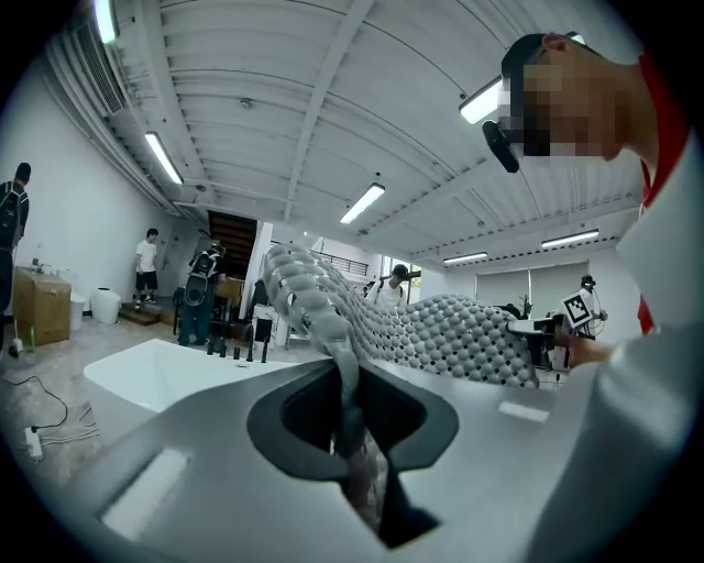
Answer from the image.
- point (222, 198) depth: 314 cm
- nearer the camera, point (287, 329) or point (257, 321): point (257, 321)
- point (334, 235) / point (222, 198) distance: 289 cm
